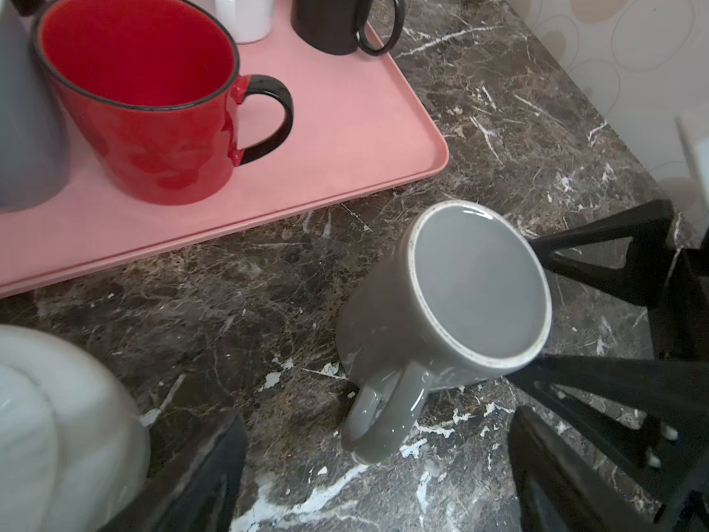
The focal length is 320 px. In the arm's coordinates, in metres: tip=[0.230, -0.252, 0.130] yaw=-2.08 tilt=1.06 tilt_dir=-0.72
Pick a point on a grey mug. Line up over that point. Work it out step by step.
Grey mug: at (418, 314)
Where the gripper would land: (303, 440)
Error right in the picture ≈ 0.021 m
Error up in the picture ≈ 0.037 m
Picture right, in the arm's axes = (cos(yaw), sin(yaw)) = (cos(-2.08), sin(-2.08)) = (-0.487, -0.873)
Picture up, in the arm's axes = (-sin(yaw), cos(yaw)) = (0.873, -0.487)
Move = error right · picture right + error up · picture up = 0.021 · (-0.487, -0.873) + 0.037 · (0.873, -0.487) = (0.022, -0.036) m
Target = tip + move = (0.230, -0.252) + (0.022, -0.036) = (0.252, -0.288) m
Length of the move = √(0.022² + (-0.036)²) = 0.042 m
Lined up already (within 0.02 m)? 0.042 ≥ 0.02, so no
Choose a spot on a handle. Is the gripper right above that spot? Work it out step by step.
Handle: at (402, 405)
Where the gripper would land: (303, 440)
Error right in the picture ≈ 0.025 m
Error up in the picture ≈ 0.011 m
Picture right, in the arm's axes = (cos(yaw), sin(yaw)) = (cos(-2.08), sin(-2.08)) = (-0.487, -0.873)
Picture up, in the arm's axes = (-sin(yaw), cos(yaw)) = (0.873, -0.487)
Move = error right · picture right + error up · picture up = 0.025 · (-0.487, -0.873) + 0.011 · (0.873, -0.487) = (-0.003, -0.027) m
Target = tip + move = (0.230, -0.252) + (-0.003, -0.027) = (0.227, -0.279) m
Length of the move = √((-0.003)² + (-0.027)²) = 0.027 m
Lined up (within 0.02 m)? 0.027 ≥ 0.02, so no
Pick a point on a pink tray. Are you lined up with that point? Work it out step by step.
Pink tray: at (364, 144)
Where the gripper would land: (303, 440)
Error right in the picture ≈ 0.030 m
Error up in the picture ≈ 0.231 m
Picture right, in the arm's axes = (cos(yaw), sin(yaw)) = (cos(-2.08), sin(-2.08)) = (-0.487, -0.873)
Picture up, in the arm's axes = (-sin(yaw), cos(yaw)) = (0.873, -0.487)
Move = error right · picture right + error up · picture up = 0.030 · (-0.487, -0.873) + 0.231 · (0.873, -0.487) = (0.187, -0.139) m
Target = tip + move = (0.230, -0.252) + (0.187, -0.139) = (0.417, -0.391) m
Length of the move = √(0.187² + (-0.139)²) = 0.233 m
Lined up (within 0.02 m)? 0.233 ≥ 0.02, so no
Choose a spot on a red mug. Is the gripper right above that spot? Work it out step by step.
Red mug: at (136, 56)
Where the gripper would land: (303, 440)
Error right in the picture ≈ -0.134 m
Error up in the picture ≈ 0.187 m
Picture right, in the arm's axes = (cos(yaw), sin(yaw)) = (cos(-2.08), sin(-2.08)) = (-0.487, -0.873)
Picture up, in the arm's axes = (-sin(yaw), cos(yaw)) = (0.873, -0.487)
Move = error right · picture right + error up · picture up = -0.134 · (-0.487, -0.873) + 0.187 · (0.873, -0.487) = (0.229, 0.026) m
Target = tip + move = (0.230, -0.252) + (0.229, 0.026) = (0.459, -0.226) m
Length of the move = √(0.229² + 0.026²) = 0.230 m
Lined up (within 0.02 m)? 0.230 ≥ 0.02, so no
